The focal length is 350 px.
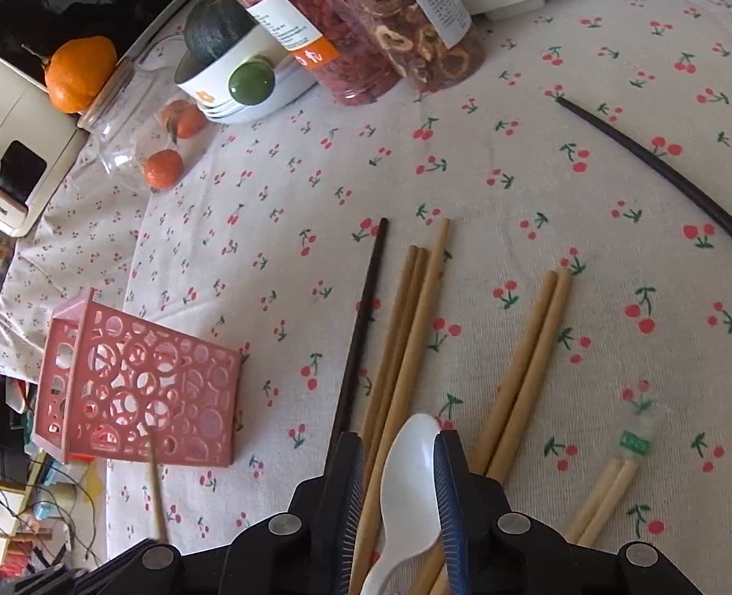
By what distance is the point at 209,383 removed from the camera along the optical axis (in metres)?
0.211

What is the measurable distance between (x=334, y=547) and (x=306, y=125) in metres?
0.282

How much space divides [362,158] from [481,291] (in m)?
0.119

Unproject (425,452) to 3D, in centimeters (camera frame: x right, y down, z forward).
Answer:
(2.1, 5.4, 13.9)

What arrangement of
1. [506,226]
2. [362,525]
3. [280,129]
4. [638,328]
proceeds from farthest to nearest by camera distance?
[280,129] → [506,226] → [362,525] → [638,328]

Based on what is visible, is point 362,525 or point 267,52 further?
point 267,52

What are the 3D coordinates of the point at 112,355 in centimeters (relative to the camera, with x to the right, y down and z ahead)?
(-11.7, 2.4, 16.5)

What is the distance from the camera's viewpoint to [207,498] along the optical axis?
8.40 inches

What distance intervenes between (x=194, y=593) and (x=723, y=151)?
0.231 meters

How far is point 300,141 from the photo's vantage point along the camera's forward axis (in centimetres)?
28.5

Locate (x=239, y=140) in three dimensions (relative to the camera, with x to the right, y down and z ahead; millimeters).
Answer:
(-113, -140, 341)

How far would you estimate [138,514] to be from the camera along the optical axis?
248 mm

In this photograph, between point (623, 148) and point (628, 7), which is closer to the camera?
point (623, 148)

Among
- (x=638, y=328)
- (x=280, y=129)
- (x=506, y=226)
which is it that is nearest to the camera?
(x=638, y=328)

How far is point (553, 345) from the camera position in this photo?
0.141m

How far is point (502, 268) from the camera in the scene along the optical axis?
0.166m

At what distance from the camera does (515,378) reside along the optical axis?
14.2 centimetres

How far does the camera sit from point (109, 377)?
0.530 feet

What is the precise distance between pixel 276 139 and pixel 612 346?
0.274 metres

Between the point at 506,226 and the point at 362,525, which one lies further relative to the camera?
the point at 506,226

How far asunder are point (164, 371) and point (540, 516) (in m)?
0.179

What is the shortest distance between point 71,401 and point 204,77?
24.5cm

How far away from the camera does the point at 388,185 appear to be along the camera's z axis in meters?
0.219
